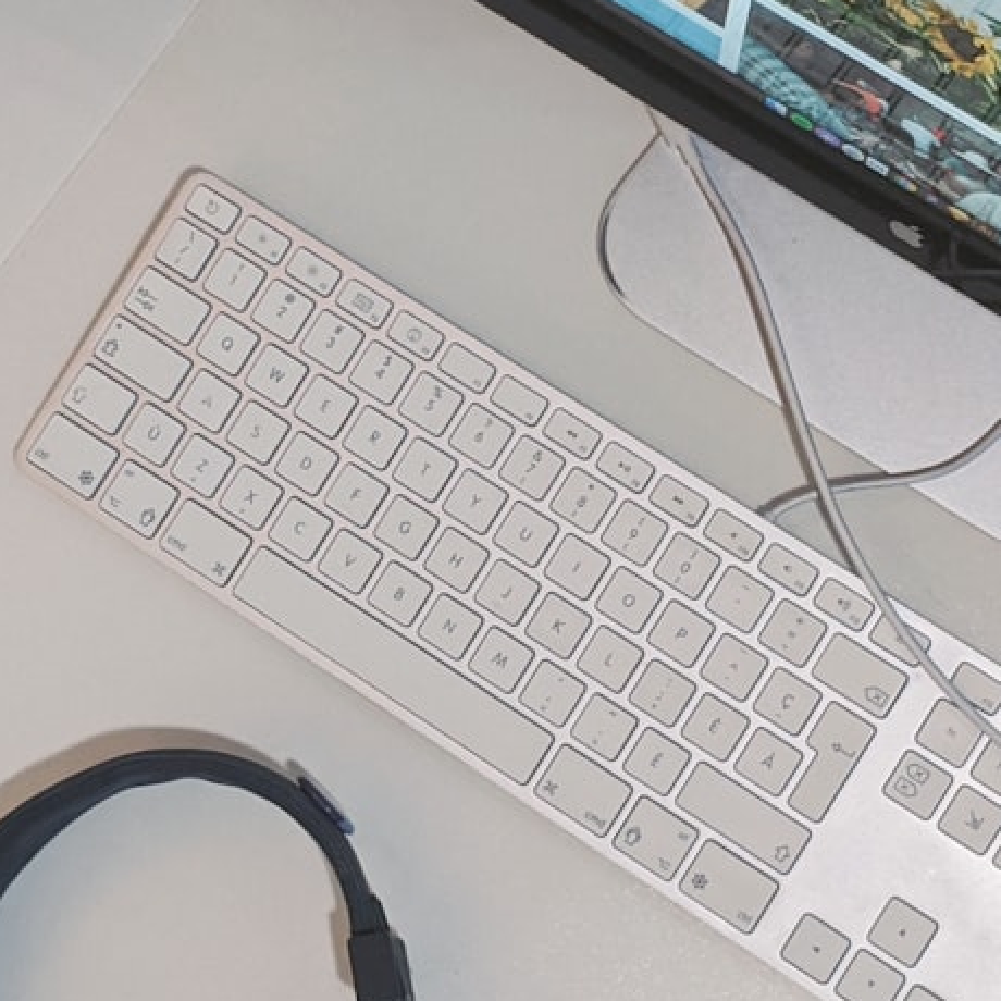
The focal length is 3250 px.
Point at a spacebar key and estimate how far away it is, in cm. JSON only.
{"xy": [392, 666], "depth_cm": 96.5}
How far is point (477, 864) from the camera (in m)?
0.960
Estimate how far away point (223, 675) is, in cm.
98.3
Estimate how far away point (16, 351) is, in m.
1.014
